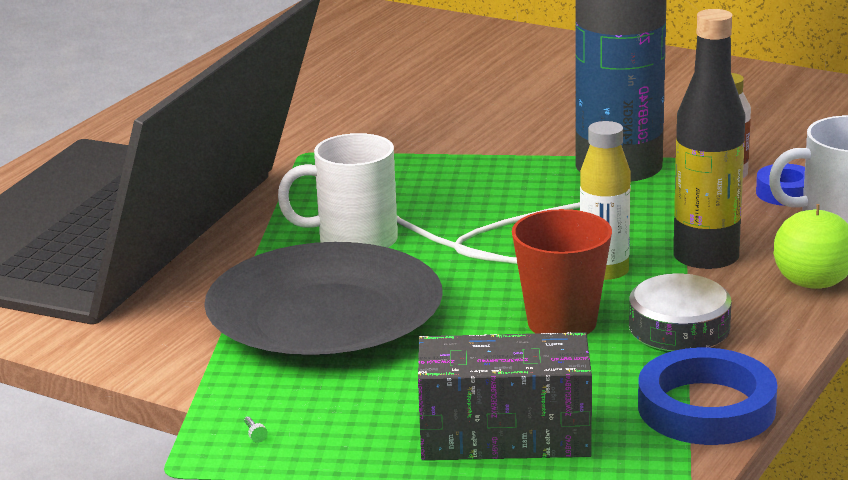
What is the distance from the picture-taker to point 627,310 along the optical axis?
164.1cm

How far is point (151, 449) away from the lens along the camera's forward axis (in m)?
2.82

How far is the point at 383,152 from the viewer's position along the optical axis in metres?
1.77

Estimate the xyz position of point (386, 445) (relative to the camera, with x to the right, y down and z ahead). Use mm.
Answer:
(-29, 159, 1461)

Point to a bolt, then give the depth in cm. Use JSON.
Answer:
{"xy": [256, 430], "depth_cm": 146.5}

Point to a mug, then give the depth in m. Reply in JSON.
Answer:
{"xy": [819, 168], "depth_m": 1.744}

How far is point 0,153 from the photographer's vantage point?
383.7cm

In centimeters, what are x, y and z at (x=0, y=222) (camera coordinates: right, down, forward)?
(-40.7, -1.7, 181.8)

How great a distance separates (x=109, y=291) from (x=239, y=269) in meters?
0.12

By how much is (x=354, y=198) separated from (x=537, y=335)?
32.9cm

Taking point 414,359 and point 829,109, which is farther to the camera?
point 829,109

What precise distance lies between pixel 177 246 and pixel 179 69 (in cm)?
49.3

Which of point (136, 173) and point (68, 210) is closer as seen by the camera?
point (136, 173)

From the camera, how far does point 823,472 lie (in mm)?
2349

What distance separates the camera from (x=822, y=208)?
175.7 centimetres

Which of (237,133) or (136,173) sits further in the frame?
(237,133)

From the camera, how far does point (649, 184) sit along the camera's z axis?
73.64 inches

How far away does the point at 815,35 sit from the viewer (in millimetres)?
2116

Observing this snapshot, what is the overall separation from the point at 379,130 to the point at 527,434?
2.163ft
